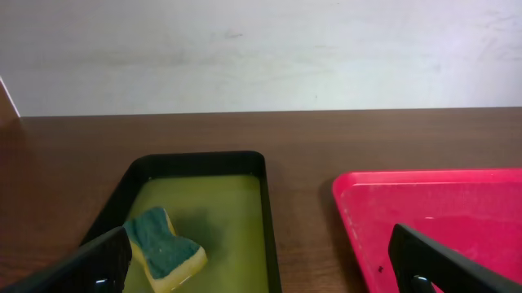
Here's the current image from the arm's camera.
> What's the sideways correction so the jaws line up with the sponge?
left by 84 mm
> Does the red tray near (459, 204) appear on the left or right relative to the tool tip?
right
> find the forward offset of the sponge from the fingertips along the tool axis
106 mm
